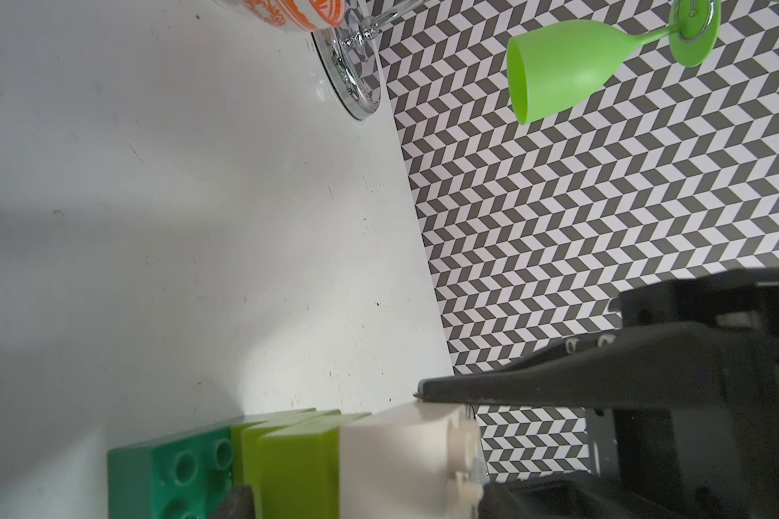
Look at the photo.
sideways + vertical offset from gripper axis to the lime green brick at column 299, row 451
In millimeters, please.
left 13 and up 8
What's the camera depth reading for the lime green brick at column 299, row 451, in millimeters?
96
